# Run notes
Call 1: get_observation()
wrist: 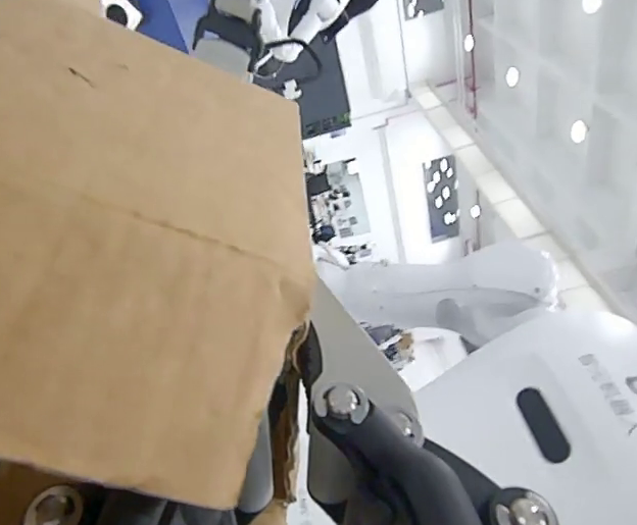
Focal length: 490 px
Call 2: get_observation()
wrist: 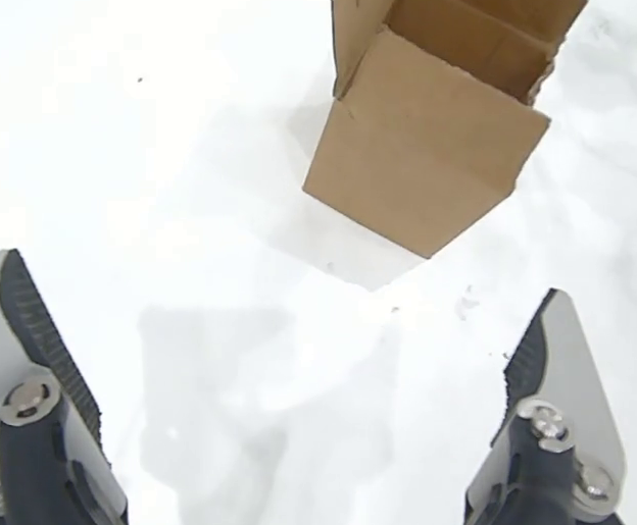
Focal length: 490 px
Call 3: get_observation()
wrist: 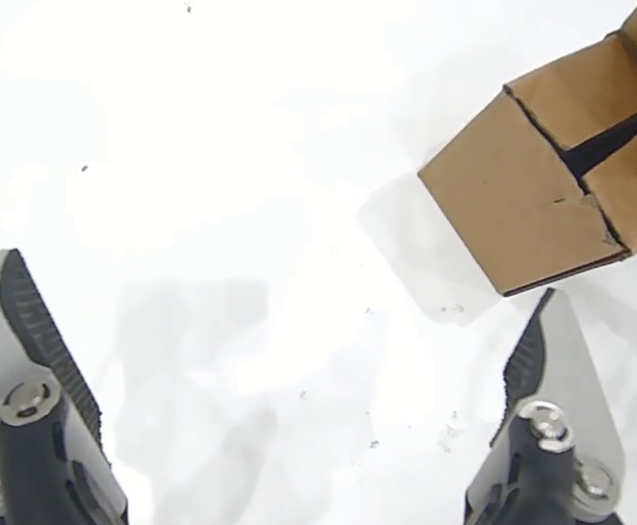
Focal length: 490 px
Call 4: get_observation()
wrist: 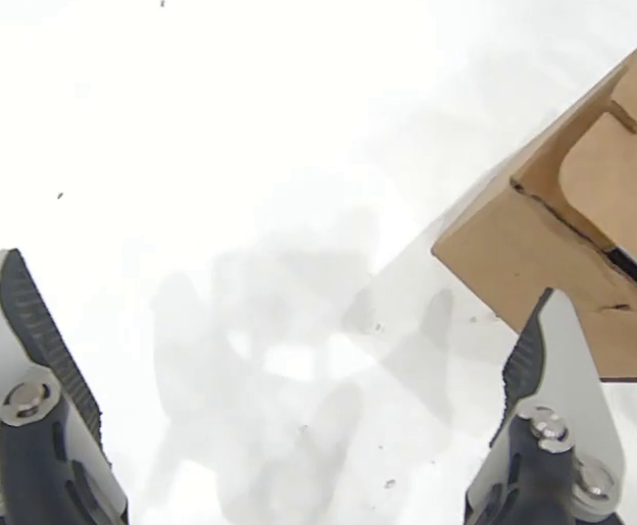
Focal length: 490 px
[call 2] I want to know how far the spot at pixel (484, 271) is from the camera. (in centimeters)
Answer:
27.7 centimetres.
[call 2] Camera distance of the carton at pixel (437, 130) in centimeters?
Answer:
19.1 centimetres.
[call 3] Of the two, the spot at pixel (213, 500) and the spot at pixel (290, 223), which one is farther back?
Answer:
The spot at pixel (290, 223).
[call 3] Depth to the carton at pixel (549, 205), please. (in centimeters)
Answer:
21.5 centimetres.
